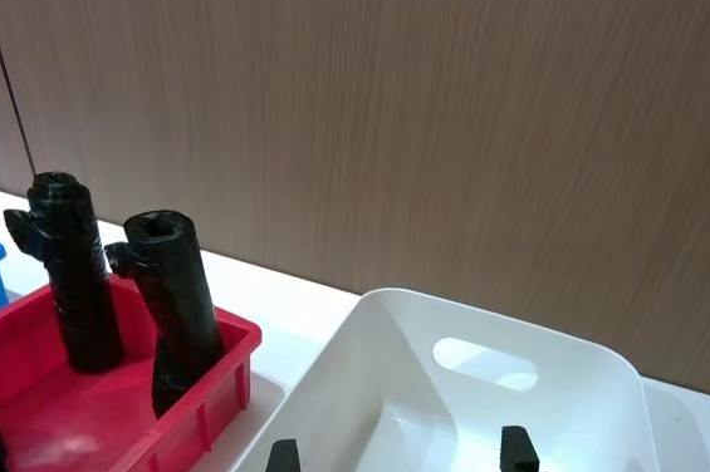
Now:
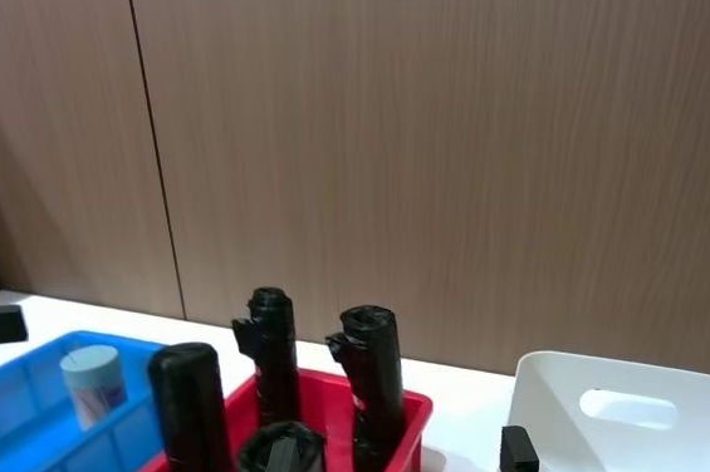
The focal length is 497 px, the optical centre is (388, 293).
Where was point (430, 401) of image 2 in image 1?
[259, 330]
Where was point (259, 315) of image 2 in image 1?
[39, 209]
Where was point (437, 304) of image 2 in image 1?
[319, 215]
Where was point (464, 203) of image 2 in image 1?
[351, 96]
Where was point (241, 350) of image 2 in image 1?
[23, 250]
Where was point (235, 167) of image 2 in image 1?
[79, 13]
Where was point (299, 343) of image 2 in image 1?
hidden
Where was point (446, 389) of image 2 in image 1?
[316, 313]
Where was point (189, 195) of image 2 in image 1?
[26, 43]
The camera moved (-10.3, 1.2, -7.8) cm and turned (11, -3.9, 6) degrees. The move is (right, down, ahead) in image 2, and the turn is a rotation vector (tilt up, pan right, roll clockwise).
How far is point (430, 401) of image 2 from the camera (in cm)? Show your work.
Match in image 1: (259, 330)
Lens distortion: small
With the camera's turn undone = (259, 330) rotated by (-11, 3.9, -6) degrees = (300, 439)
Parallax in x = 300 - 430 = -130 px
Pixels from centre = 300 - 388 = -88 px
Depth = (focal length × move right - pixels from centre × move ahead) / parallax = (497 × (-10.3) - (-88) × (-7.8)) / (-130) = (-5119.1 - 686.4) / (-130) = -5805.5 / (-130) = 44.7 cm
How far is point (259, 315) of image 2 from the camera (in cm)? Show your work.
Match in image 1: (39, 209)
Lens distortion: small
With the camera's turn undone = (39, 209) rotated by (-11, 3.9, -6) degrees = (88, 340)
Parallax in x = 88 - 259 = -171 px
Pixels from centre = 88 - 388 = -300 px
Depth = (focal length × move right - pixels from centre × move ahead) / parallax = (497 × (-10.3) - (-300) × (-7.8)) / (-171) = (-5119.1 - 2340) / (-171) = -7459.1 / (-171) = 43.6 cm
